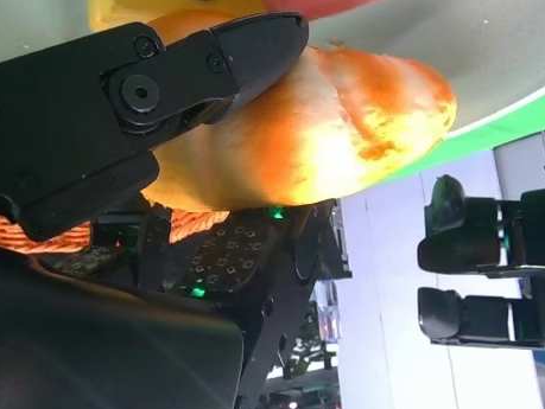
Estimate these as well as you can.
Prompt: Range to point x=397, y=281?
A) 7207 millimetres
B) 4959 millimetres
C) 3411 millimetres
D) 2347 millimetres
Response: D

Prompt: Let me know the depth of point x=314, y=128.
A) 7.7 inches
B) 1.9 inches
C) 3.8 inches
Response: C

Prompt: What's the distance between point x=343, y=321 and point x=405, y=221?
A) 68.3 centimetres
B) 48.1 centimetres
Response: A

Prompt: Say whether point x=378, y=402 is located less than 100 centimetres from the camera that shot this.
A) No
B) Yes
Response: A

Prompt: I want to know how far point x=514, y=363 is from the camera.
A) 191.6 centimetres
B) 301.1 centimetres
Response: A

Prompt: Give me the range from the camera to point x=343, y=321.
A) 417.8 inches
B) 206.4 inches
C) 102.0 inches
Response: C

